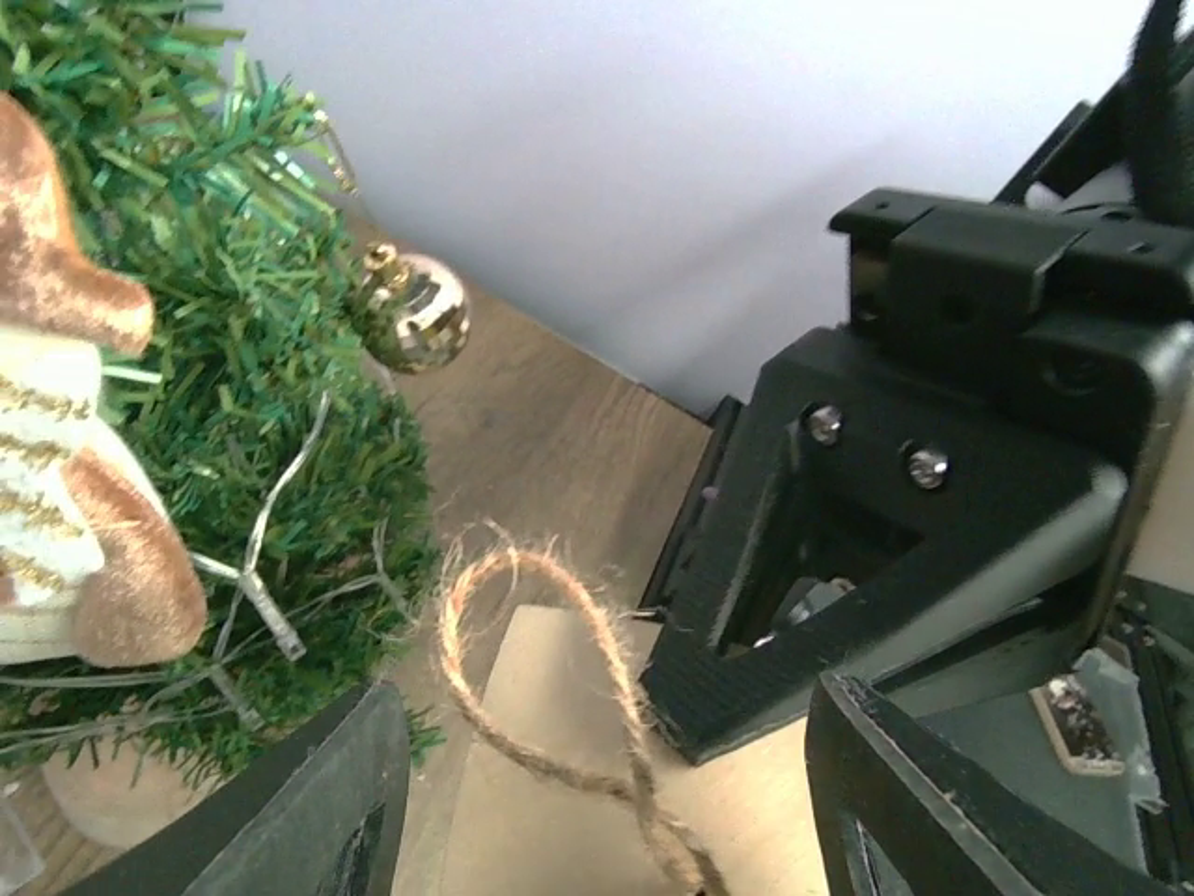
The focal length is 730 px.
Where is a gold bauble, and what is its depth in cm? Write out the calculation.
Position in the image: (407, 307)
Endpoints: (355, 296), (469, 331)
Apparent size = √((469 − 355)² + (331 − 296)²) = 119 px
Physical size ≈ 3.7 cm
Depth = focal length × physical size / apparent size = 730 × 3.7 / 119 = 22.7 cm
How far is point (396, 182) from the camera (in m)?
0.814
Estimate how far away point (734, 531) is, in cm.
13.5
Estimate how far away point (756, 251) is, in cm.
71.7
